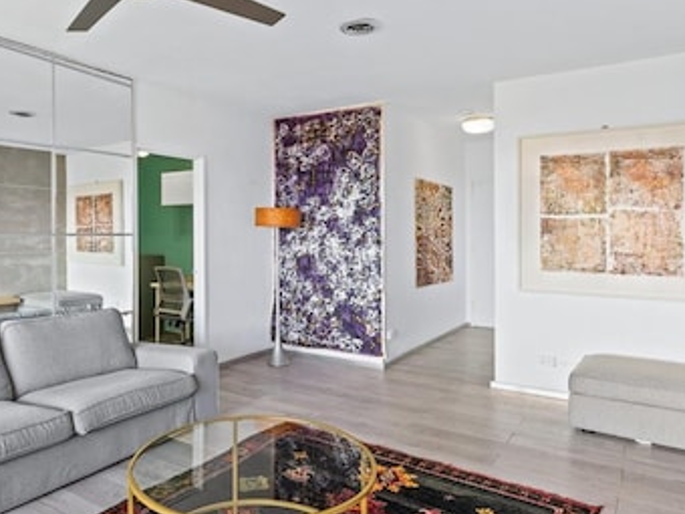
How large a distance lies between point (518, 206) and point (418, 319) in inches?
81.1

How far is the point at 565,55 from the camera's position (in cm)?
408

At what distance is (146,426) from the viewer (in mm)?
3190

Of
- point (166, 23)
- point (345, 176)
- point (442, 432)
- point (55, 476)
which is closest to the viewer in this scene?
point (55, 476)

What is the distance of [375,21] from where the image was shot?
3.31m

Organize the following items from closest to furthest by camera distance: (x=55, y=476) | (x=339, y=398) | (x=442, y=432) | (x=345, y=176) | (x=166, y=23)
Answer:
(x=55, y=476), (x=166, y=23), (x=442, y=432), (x=339, y=398), (x=345, y=176)

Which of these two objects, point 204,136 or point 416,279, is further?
point 416,279

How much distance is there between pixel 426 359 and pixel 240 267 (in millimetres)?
2141

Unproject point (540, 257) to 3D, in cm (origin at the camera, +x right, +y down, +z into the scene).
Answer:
(154, -1, 461)

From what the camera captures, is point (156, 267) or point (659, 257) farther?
point (156, 267)

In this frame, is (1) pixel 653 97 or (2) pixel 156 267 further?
(2) pixel 156 267

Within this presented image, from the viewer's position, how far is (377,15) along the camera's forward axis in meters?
3.22

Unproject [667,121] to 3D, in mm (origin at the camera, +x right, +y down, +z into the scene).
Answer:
(2255, -957, 4166)

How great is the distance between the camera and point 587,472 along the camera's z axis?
3.23m

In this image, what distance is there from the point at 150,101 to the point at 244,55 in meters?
1.15

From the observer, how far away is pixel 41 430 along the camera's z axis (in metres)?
2.54

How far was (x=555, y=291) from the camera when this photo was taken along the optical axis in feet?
15.0

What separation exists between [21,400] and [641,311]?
4.20m

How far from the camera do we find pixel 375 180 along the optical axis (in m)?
5.52

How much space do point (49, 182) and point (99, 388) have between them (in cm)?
161

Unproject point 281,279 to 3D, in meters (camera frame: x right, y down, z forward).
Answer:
(-0.71, 0.24, 6.04)

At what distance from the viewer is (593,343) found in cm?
448

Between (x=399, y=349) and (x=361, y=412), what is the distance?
5.68 feet
